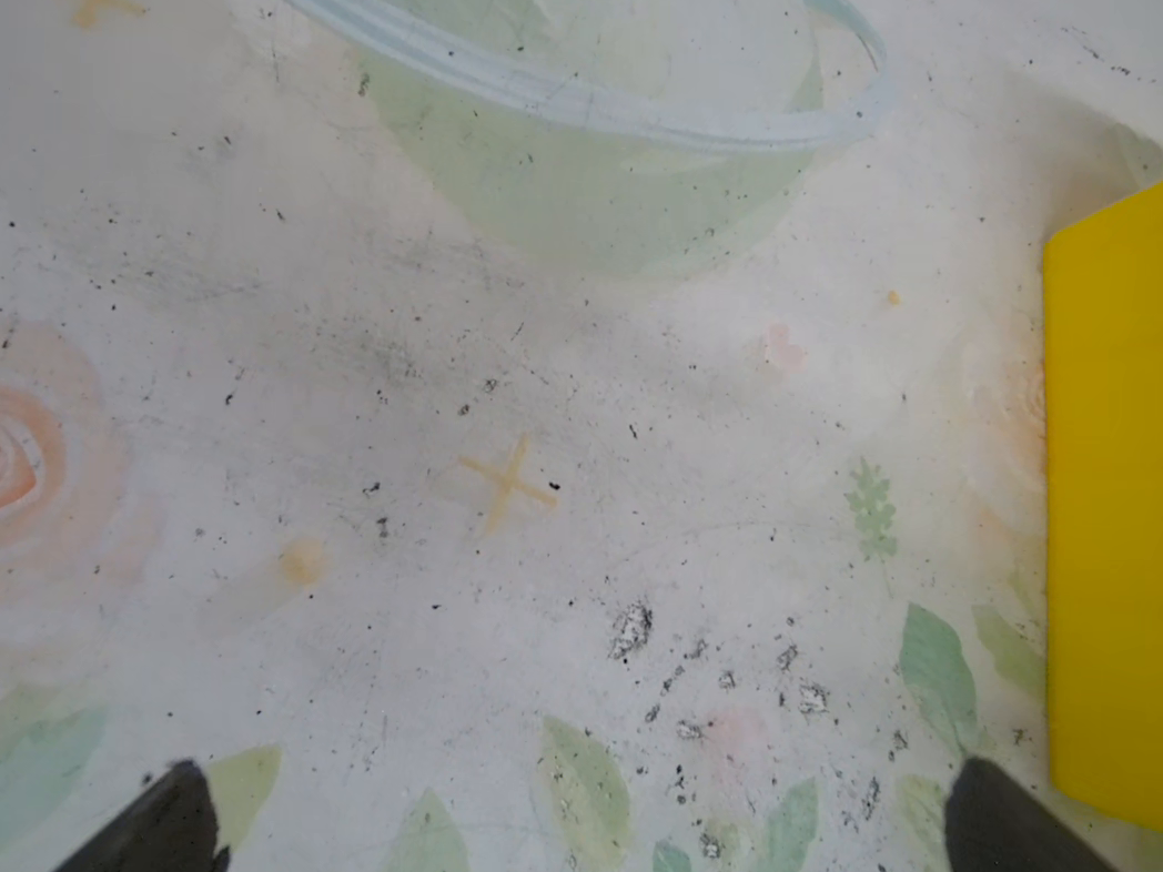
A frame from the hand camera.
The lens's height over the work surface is 233 mm.
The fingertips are 134 mm off the work surface.
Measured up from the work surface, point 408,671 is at 0 mm.
